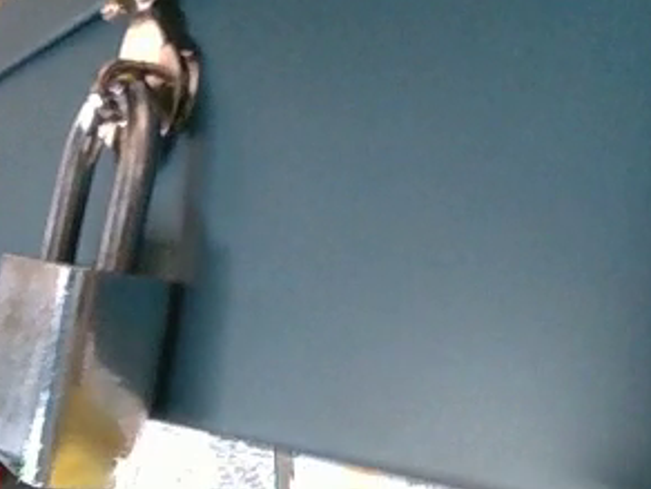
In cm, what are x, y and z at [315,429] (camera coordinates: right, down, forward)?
(-0.1, 1.8, 8.4)

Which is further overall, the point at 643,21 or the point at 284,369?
the point at 284,369

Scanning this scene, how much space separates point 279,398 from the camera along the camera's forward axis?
0.089 metres

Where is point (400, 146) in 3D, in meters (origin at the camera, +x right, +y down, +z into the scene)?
(0.007, -0.009, 0.079)

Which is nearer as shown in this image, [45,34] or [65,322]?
[65,322]

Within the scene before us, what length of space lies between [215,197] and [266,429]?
2.9 centimetres

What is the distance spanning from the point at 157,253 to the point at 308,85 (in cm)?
3.4

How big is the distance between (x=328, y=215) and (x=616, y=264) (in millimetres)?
32

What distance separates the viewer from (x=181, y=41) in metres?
0.111

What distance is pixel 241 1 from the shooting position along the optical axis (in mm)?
103

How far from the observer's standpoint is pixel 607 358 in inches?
2.40

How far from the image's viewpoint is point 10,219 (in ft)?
0.522

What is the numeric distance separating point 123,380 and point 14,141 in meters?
0.077

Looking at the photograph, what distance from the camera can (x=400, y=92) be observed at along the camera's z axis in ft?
0.263

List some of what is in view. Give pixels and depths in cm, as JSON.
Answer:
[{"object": "metal padlock", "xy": [65, 365], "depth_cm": 9.9}]

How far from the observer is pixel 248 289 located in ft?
0.313

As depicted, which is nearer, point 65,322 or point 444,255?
point 444,255

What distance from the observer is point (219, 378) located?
98 millimetres
